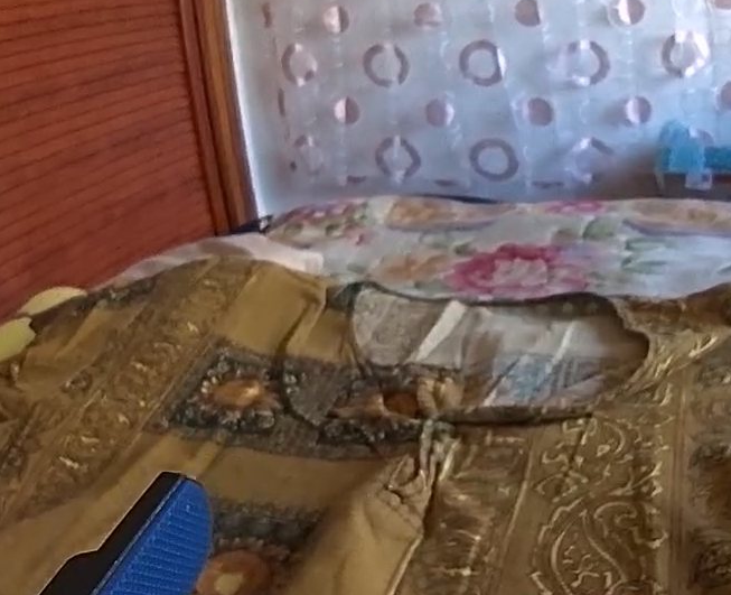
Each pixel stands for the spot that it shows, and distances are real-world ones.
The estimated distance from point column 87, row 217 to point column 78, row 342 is 0.76 m.
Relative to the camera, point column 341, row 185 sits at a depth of 2.36 m.
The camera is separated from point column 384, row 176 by 2.29 m.
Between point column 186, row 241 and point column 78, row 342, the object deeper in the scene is point column 186, row 241.
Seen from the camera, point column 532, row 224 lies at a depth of 1.37 m.
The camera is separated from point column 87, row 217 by 1.11 m.
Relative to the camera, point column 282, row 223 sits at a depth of 1.54 m.
